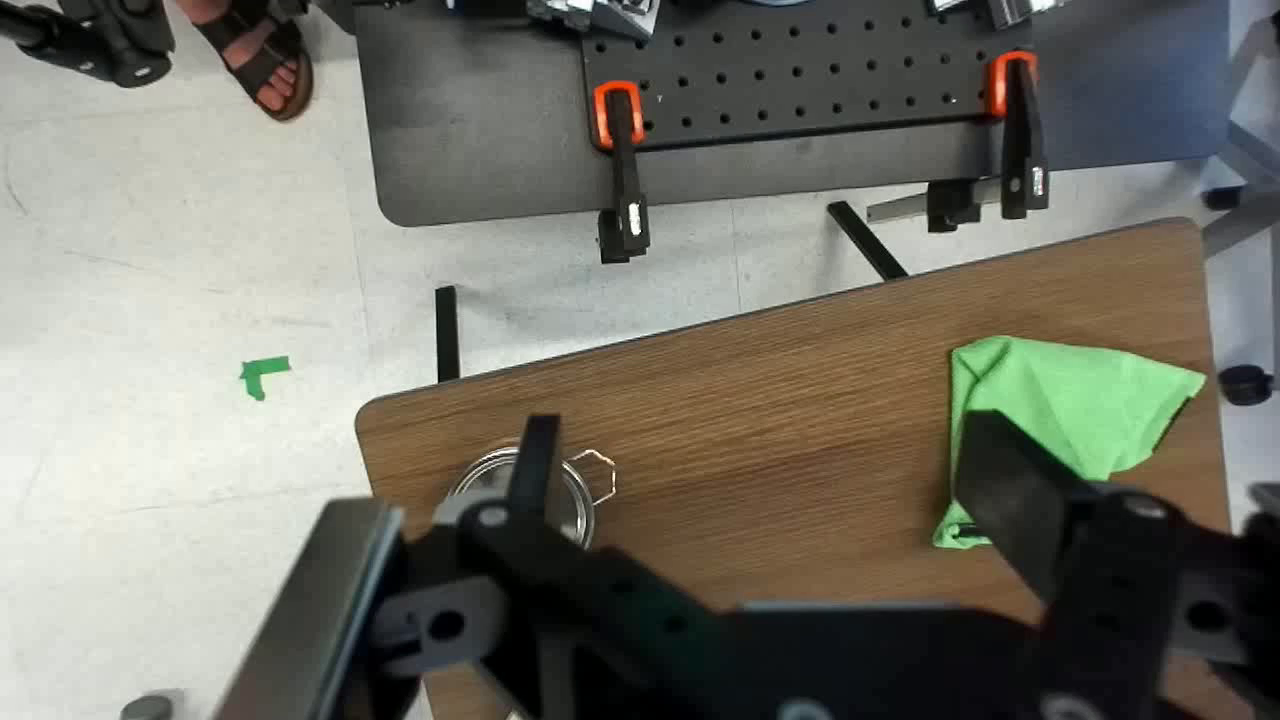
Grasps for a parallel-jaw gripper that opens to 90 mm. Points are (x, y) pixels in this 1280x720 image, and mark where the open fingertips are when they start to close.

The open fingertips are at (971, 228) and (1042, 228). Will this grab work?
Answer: No

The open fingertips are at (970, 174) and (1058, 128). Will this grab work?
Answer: Yes

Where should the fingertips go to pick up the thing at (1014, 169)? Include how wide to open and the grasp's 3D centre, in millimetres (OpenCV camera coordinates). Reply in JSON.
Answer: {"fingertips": [[979, 145], [1052, 149]], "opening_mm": 53, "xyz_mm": [258, -149, 509]}

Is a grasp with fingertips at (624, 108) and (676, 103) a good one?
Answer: No

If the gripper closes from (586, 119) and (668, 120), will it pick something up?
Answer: No

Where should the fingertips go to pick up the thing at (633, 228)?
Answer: [[598, 175], [650, 173]]

